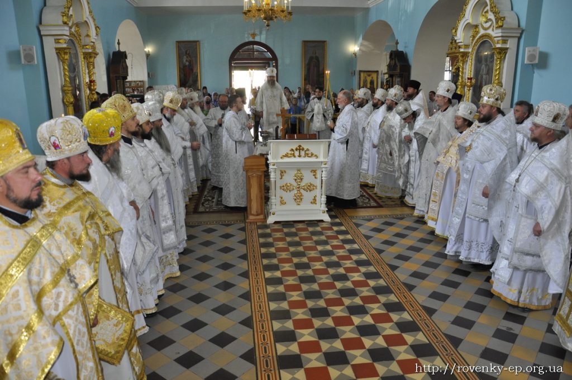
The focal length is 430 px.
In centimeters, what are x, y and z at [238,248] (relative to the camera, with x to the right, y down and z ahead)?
(-61, 76, 546)

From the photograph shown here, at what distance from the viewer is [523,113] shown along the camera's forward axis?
16.4ft

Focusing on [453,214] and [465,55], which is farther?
[465,55]

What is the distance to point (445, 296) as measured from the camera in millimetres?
4230

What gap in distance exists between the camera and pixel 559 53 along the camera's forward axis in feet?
19.4

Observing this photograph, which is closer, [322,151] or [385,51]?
[322,151]

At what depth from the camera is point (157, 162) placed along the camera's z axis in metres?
4.05

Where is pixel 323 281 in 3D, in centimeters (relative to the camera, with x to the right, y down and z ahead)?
(40, 98, 454)

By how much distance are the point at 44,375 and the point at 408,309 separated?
3.14 meters

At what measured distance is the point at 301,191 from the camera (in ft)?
21.1

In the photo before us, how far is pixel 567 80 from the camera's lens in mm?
5801

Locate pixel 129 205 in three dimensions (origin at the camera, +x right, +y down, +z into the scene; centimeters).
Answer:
(-109, 11, 296)

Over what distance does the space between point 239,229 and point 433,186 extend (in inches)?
109

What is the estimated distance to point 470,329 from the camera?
364 centimetres

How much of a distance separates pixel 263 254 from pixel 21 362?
375 cm

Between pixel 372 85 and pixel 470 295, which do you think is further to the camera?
pixel 372 85

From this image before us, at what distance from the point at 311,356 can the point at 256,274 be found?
5.18ft

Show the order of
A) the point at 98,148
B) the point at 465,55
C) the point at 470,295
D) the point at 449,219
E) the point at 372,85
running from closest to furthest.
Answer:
the point at 98,148 < the point at 470,295 < the point at 449,219 < the point at 465,55 < the point at 372,85

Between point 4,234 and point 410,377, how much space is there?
267 cm

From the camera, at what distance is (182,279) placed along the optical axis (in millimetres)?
4605

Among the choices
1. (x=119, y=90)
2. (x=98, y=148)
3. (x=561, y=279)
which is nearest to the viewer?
(x=98, y=148)

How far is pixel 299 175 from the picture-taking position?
20.9ft

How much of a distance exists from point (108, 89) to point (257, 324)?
905cm
